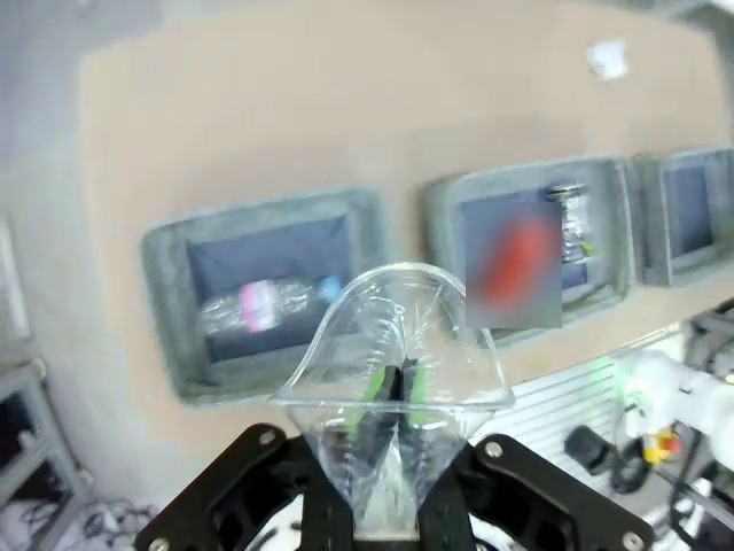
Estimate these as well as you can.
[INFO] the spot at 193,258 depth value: 49.8 centimetres.
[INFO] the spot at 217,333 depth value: 51.7 centimetres.
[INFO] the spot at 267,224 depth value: 50.4 centimetres.
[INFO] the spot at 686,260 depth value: 62.0 centimetres.
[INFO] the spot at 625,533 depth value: 6.6 centimetres.
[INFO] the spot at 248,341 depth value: 52.8 centimetres.
